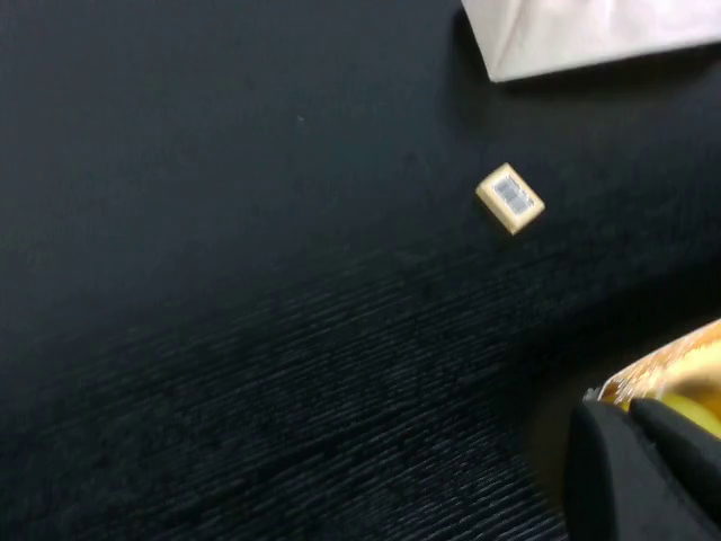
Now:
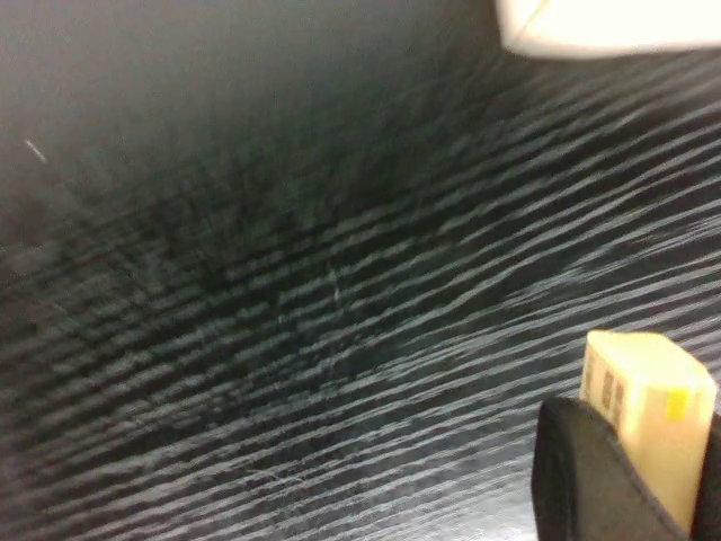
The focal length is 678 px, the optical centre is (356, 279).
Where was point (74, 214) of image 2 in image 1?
[296, 137]
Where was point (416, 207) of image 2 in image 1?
[456, 132]
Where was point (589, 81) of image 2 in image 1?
[528, 79]
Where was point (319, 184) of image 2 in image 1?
[409, 122]
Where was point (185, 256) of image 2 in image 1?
[347, 155]
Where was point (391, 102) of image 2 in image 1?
[440, 87]
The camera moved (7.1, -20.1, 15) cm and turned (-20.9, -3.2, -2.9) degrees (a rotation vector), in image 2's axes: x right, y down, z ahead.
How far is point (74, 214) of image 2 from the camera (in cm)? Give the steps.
In image 1: (296, 137)
Lens distortion: small
Corrected for the turn = (296, 137) rotated by (20.9, 3.2, 2.9) degrees = (343, -158)
Shift in y = -158 - 214 = -372 px
Pixels from centre = -158 - 279 = -437 px
Depth = (focal length * move down - pixels from centre * move ahead) / shift = (678 * (-20.1) - (-437) * 15) / (-372) = (-13627.8 - (-6555)) / (-372) = -7072.8 / (-372) = 19.0 cm
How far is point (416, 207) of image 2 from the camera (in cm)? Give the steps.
In image 1: (456, 132)
Lens distortion: small
Corrected for the turn = (456, 132) rotated by (20.9, 3.2, 2.9) degrees = (531, -159)
Shift in y = -159 - 207 = -366 px
Pixels from centre = -159 - 279 = -438 px
Depth = (focal length * move down - pixels from centre * move ahead) / shift = (678 * (-20.1) - (-438) * 15) / (-366) = (-13627.8 - (-6570)) / (-366) = -7057.8 / (-366) = 19.3 cm
